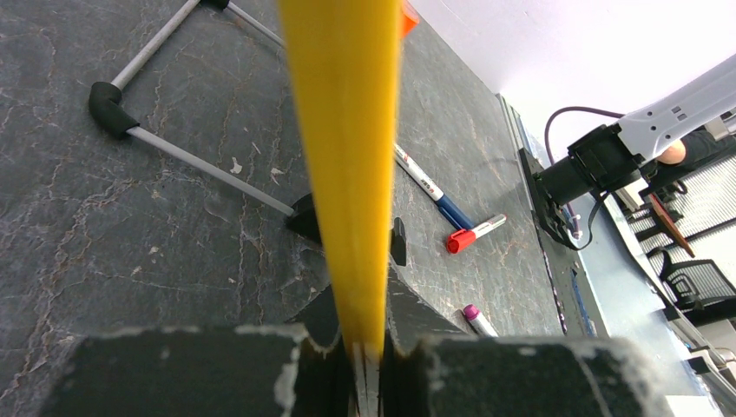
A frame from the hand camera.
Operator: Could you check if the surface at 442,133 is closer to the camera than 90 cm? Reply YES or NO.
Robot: YES
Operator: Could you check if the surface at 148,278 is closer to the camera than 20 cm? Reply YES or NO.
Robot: YES
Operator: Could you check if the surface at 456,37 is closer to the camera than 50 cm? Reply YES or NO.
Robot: NO
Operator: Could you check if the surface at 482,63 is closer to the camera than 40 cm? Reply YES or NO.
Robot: NO
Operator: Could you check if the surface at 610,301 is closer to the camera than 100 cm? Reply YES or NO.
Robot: YES
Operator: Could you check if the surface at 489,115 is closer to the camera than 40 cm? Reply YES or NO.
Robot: NO
